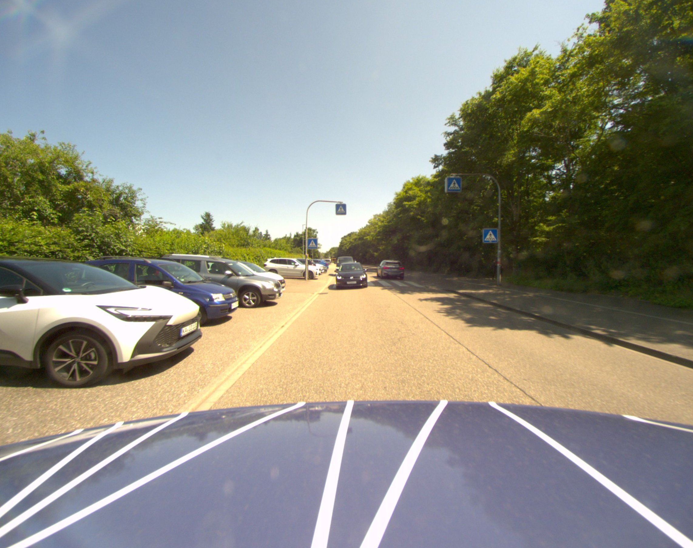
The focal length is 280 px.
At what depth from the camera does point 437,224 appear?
2972 centimetres

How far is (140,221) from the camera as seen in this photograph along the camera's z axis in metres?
16.2

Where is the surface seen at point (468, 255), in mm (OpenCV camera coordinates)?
(10637, -1613, 23688)

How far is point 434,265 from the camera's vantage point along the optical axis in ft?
99.8

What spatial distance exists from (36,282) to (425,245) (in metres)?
30.0

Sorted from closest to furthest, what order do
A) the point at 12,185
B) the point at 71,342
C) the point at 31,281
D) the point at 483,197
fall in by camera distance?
the point at 71,342, the point at 31,281, the point at 12,185, the point at 483,197

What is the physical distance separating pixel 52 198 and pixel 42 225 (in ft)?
3.81

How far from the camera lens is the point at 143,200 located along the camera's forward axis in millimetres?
17463

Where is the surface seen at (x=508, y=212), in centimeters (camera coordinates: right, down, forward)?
(1101, -415, 1835)

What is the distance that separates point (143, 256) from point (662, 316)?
1722 centimetres

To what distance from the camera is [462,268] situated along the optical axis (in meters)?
25.1

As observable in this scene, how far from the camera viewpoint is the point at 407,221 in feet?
119

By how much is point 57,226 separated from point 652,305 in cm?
2223

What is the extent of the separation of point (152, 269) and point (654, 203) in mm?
15654

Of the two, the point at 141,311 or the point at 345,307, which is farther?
the point at 345,307

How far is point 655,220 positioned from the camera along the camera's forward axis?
8851 millimetres

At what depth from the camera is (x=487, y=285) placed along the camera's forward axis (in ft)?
55.5

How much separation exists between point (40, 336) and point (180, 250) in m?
12.4

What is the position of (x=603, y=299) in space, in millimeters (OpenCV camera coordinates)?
(9797, 944, 10366)

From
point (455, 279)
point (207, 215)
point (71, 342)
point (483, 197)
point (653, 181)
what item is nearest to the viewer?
point (71, 342)

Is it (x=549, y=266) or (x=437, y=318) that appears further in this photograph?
(x=549, y=266)

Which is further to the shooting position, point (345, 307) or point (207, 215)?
point (207, 215)

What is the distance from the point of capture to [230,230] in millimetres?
29388
